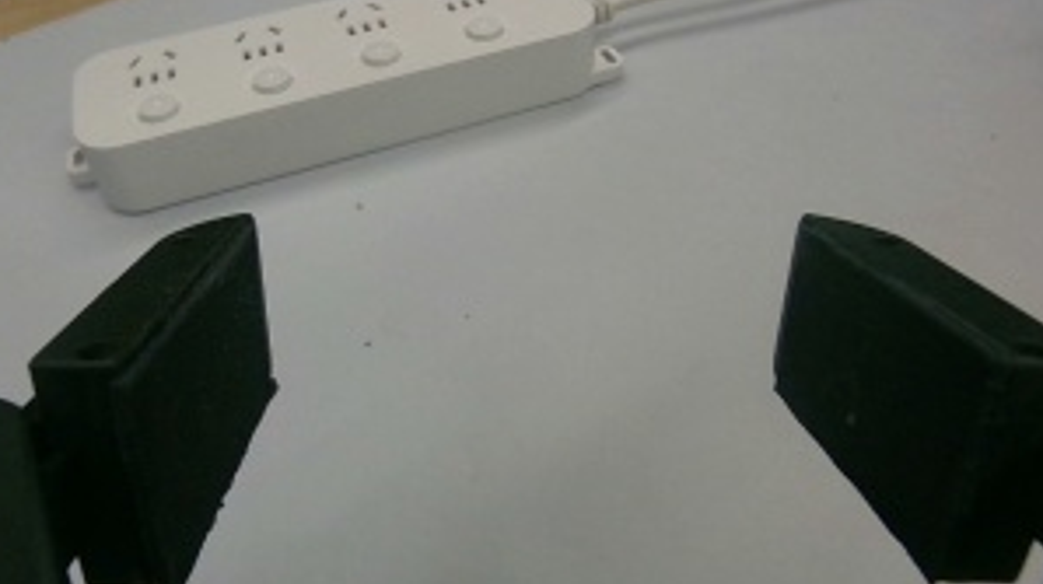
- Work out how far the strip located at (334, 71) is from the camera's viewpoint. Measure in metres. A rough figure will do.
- The strip located at (334, 71) lies at roughly 0.29 m from the camera.
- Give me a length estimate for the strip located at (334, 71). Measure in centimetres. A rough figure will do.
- The estimate for the length of the strip located at (334, 71) is 20 cm.
